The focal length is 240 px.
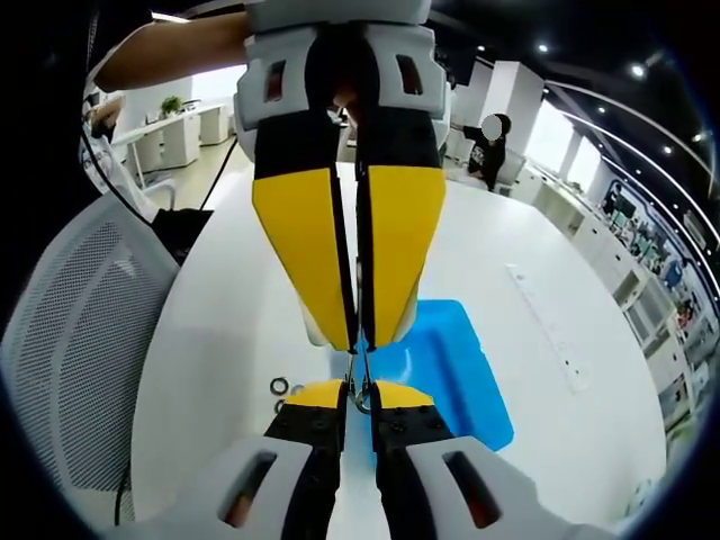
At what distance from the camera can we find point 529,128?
284.0 centimetres

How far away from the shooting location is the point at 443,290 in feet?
1.108

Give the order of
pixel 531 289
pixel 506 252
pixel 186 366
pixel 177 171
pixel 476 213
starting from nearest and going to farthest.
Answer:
pixel 186 366 < pixel 531 289 < pixel 506 252 < pixel 476 213 < pixel 177 171

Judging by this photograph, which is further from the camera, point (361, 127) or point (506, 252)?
point (506, 252)

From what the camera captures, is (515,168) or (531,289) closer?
(531,289)

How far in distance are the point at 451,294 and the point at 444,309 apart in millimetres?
91

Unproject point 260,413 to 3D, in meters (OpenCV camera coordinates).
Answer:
(-0.092, 0.125, 0.175)

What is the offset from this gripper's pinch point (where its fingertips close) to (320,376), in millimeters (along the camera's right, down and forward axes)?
(-45, 37, 90)

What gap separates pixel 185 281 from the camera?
256mm

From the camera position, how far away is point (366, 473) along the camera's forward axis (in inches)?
6.00

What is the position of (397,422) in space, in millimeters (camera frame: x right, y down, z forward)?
(12, 52, 71)

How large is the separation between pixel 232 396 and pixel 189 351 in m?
0.072

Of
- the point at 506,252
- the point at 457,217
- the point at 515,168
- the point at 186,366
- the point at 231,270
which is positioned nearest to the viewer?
the point at 186,366

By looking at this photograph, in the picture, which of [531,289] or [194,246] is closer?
[194,246]

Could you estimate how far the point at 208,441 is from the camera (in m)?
0.138

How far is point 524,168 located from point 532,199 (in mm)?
462

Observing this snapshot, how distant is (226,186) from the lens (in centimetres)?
193.8

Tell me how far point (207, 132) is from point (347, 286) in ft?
13.858

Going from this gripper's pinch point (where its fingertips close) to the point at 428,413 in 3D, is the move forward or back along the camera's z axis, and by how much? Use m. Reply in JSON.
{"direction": "back", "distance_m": 0.050}

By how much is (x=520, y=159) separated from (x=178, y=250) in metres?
2.701

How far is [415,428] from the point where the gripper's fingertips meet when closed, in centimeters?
6.0

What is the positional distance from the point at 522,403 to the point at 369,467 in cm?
20.3

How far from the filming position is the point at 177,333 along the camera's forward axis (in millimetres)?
204

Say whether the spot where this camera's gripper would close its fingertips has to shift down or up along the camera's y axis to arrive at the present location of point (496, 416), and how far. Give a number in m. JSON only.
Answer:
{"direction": "down", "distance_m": 0.069}

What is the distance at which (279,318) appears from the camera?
25.4cm

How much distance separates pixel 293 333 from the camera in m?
0.245

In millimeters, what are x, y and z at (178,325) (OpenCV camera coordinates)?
(-213, 59, 211)
